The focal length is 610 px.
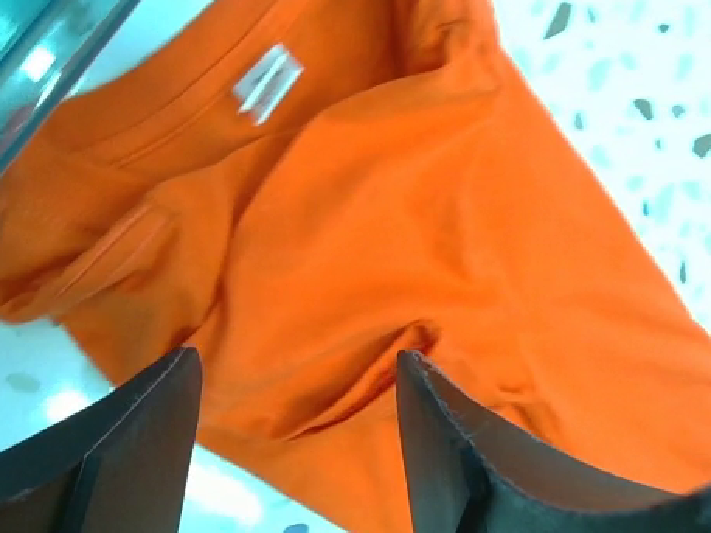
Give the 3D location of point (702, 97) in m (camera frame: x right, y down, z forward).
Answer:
(0.209, -0.102, 0.369)

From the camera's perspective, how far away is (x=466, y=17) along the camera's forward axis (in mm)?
215

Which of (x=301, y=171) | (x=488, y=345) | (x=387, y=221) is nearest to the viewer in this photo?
(x=301, y=171)

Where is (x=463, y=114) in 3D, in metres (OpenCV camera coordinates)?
(0.043, -0.061, 0.245)

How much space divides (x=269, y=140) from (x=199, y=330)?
0.079m

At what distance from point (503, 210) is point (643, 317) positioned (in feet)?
0.398

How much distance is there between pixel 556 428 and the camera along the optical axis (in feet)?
1.042

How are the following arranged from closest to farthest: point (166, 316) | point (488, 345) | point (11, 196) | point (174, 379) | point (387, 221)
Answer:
point (174, 379) → point (11, 196) → point (166, 316) → point (387, 221) → point (488, 345)

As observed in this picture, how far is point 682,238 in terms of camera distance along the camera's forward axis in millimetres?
375

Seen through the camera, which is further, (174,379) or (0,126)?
(0,126)

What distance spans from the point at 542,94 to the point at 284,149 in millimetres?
150

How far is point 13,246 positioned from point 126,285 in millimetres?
37

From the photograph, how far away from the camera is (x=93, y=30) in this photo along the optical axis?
0.211 meters

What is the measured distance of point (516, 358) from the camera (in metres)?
0.302

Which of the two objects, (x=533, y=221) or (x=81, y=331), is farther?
(x=533, y=221)

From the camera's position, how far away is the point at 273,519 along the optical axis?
0.874 feet

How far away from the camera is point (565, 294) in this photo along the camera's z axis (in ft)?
1.046

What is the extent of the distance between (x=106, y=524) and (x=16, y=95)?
0.173 metres

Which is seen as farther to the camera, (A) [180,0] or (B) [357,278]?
(B) [357,278]

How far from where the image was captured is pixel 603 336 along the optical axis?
337 mm

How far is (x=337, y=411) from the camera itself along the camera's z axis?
10.36 inches

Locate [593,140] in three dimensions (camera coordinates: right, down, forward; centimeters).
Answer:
(12.9, -6.8, 33.1)

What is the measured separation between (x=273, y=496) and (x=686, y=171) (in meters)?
0.302
